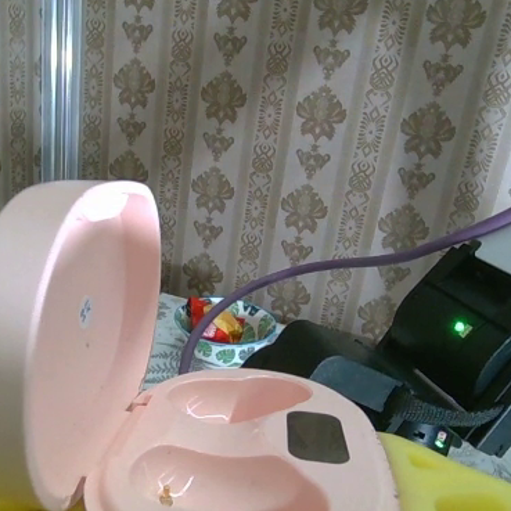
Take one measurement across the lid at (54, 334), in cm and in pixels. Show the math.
Actual span ~ 3.6 cm
Endpoints: (25, 502), (81, 182)
Span in the image = sqrt((81 - 25)**2 + (502 - 182)**2) = 325 px
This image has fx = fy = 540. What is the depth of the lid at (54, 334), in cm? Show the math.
Distance from the camera = focal length * actual span / span in the image = 540 * 3.6 / 325 = 6.0 cm
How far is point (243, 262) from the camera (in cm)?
83.4
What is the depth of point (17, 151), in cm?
79.1
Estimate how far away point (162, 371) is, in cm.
62.2
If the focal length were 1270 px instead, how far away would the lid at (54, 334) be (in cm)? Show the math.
Distance from the camera = focal length * actual span / span in the image = 1270 * 3.6 / 325 = 14.1 cm
